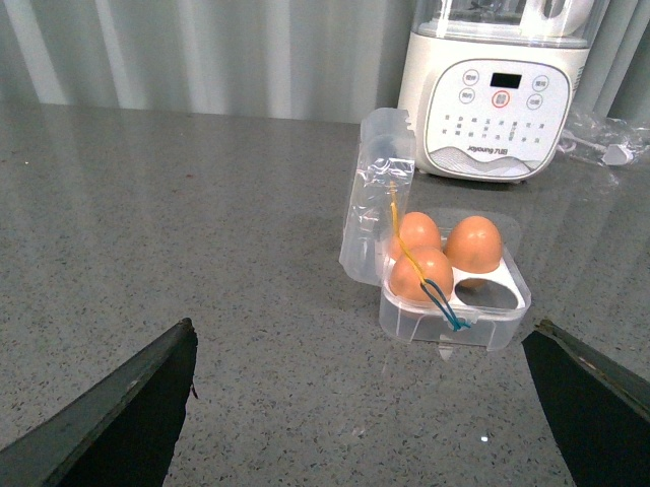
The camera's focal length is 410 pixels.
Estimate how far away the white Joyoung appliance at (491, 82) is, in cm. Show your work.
True size ≈ 19.8 cm
Opposite edges: (404, 68), (573, 96)
Size in pixels = √((573 − 404)² + (96 − 68)²) = 171 px
Distance = focal length × true size / size in pixels = 410 × 19.8 / 171 = 47.5 cm
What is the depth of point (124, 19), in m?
0.69
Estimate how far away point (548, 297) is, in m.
0.34
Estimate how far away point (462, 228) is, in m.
0.31
